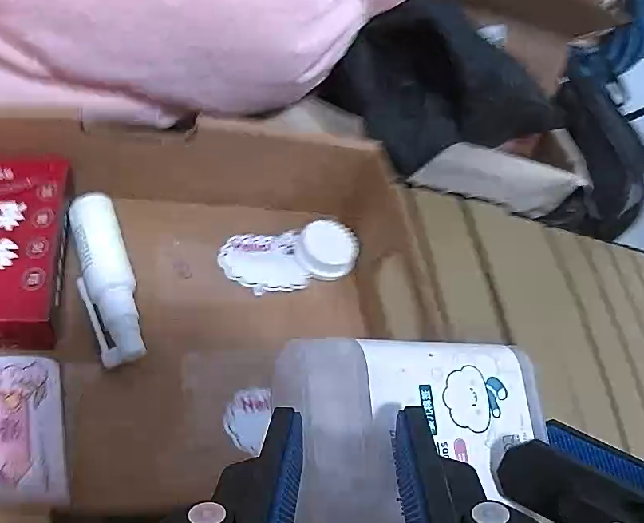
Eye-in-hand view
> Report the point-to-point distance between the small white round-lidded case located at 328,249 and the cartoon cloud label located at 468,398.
The estimated distance from the cartoon cloud label located at 468,398 to the small white round-lidded case located at 328,249 is 19.5 cm.
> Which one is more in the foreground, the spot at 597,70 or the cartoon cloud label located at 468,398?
Comparing the spot at 597,70 with the cartoon cloud label located at 468,398, the nearer to the camera is the cartoon cloud label located at 468,398.
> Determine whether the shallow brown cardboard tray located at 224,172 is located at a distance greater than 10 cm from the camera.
Yes.
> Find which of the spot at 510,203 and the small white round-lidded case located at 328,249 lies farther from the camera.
Of the spot at 510,203 and the small white round-lidded case located at 328,249, the one farther from the camera is the spot at 510,203.
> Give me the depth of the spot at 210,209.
The spot at 210,209 lies at roughly 31.8 cm from the camera.
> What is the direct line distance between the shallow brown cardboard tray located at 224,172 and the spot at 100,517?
In the real scene, the shallow brown cardboard tray located at 224,172 and the spot at 100,517 are separated by 21.0 cm, point to point.
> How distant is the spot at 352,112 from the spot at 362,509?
Measured in 3D, the distance from the spot at 362,509 to the spot at 352,112 is 34.9 cm.
